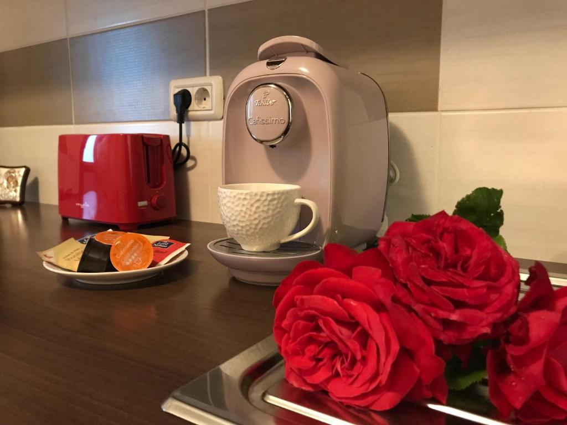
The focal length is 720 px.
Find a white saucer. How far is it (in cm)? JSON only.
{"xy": [116, 274], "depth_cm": 79.6}
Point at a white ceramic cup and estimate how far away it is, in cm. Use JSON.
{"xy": [263, 213], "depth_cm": 77.9}
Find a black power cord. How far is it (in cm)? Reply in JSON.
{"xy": [180, 112], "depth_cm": 120.5}
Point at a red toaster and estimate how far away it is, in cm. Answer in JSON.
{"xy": [116, 179], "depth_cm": 112.3}
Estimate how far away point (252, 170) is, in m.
0.897
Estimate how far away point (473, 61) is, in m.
0.933
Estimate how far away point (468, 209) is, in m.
0.616
